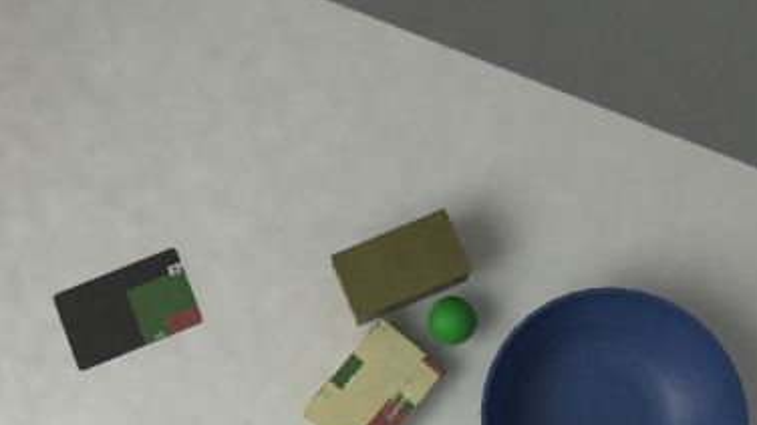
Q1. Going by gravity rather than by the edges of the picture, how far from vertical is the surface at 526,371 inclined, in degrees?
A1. 46

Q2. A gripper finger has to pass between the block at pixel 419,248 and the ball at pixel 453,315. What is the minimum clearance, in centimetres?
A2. 0.6

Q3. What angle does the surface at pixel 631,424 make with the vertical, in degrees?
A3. 90

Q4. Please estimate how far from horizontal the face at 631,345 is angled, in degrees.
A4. 41

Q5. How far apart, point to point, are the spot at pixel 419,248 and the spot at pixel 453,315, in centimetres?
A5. 4.6

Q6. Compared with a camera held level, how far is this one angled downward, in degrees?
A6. 77

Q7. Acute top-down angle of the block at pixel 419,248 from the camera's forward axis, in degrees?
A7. 64

